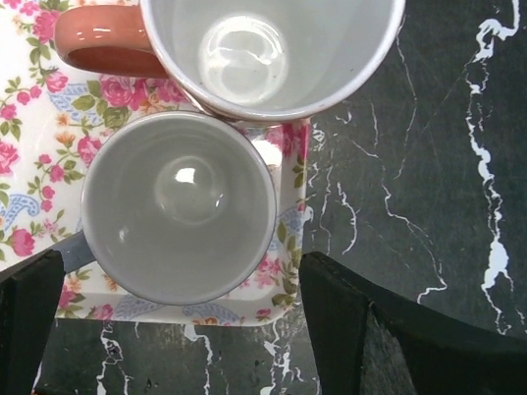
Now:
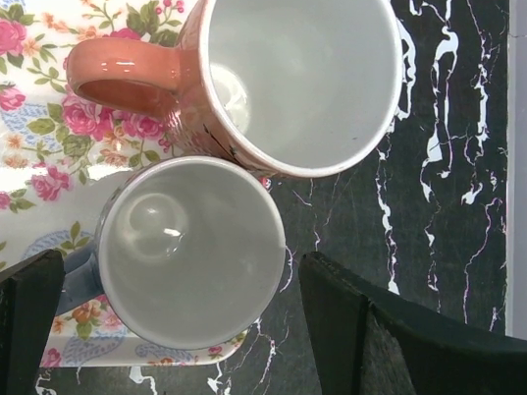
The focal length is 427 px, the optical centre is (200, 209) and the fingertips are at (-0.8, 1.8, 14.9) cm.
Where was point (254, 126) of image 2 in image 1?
[291, 73]
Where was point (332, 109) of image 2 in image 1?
[346, 40]
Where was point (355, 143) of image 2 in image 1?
[349, 76]
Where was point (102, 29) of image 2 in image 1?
[130, 1]
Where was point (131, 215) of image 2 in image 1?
[157, 182]
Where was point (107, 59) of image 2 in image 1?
[80, 28]
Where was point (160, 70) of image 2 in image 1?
[131, 30]
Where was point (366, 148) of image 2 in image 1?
[357, 79]
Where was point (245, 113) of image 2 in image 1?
[282, 61]
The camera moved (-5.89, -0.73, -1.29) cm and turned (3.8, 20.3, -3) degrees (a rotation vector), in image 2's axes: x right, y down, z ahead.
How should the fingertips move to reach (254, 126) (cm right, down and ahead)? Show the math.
Same point in image 1: (291, 73)
Lens distortion: small
Corrected for the turn = (291, 73) rotated by (-3.8, -20.3, 3) degrees = (144, 106)
Disparity in x = 144 - 254 = -110 px
Pixels from centre = 144 - 200 = -56 px
Depth = (focal length * move right - pixels from centre * move ahead) / disparity = (427 * (-5.89) - (-56) * (-1.29)) / (-110) = (-2515.03 - 72.24) / (-110) = -2587.27 / (-110) = 23.5 cm
Right of the camera = (x - centre x) * depth / focal length = (254 - 200) * 23.5 / 427 = 3.0 cm
Down from the camera = (y - centre y) * depth / focal length = (126 - 209) * 23.5 / 427 = -4.6 cm
From the fingertips = (right, down, depth) - fingertips = (3.0, -4.6, 23.5) - (-0.8, 1.8, 14.9) = (3.8, -6.4, 8.6) cm
Would closing now pinch that exact spot? no
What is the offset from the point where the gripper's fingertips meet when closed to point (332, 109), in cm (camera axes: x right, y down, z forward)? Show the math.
Same point in image 1: (346, 40)
Lens distortion: small
Corrected for the turn = (346, 40) rotated by (-3.8, -20.3, 3) degrees = (195, 84)
Disparity in x = 195 - 332 = -137 px
Pixels from centre = 195 - 200 = -5 px
Depth = (focal length * move right - pixels from centre * move ahead) / disparity = (427 * (-5.89) - (-5) * (-1.29)) / (-137) = (-2515.03 - 6.45) / (-137) = -2521.48 / (-137) = 18.4 cm
Right of the camera = (x - centre x) * depth / focal length = (332 - 200) * 18.4 / 427 = 5.7 cm
Down from the camera = (y - centre y) * depth / focal length = (109 - 209) * 18.4 / 427 = -4.3 cm
From the fingertips = (right, down, depth) - fingertips = (5.7, -4.3, 18.4) - (-0.8, 1.8, 14.9) = (6.5, -6.1, 3.5) cm
Would closing now pinch that exact spot? no
